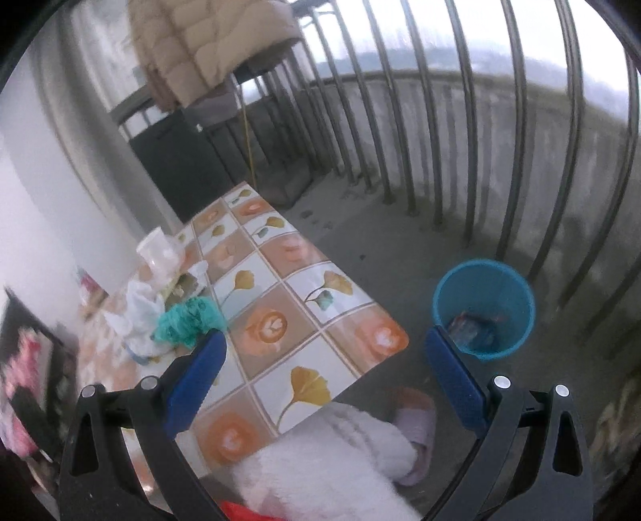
the spot at [379, 414] vs the spot at [312, 344] nearer ... The spot at [312, 344]
measured depth of the spot at [176, 210] ... 103 centimeters
3D distance between the spot at [176, 210] and the spot at [310, 113] ... 90 centimeters
distance camera to the spot at [188, 215] ... 109 centimeters
the spot at [310, 113] camera distance ... 123 centimeters
the spot at [313, 87] depth value ... 105 centimeters
the spot at [210, 103] z-depth ... 108 centimeters
spatial distance the spot at [210, 103] to the spot at [379, 414] ... 163 centimeters
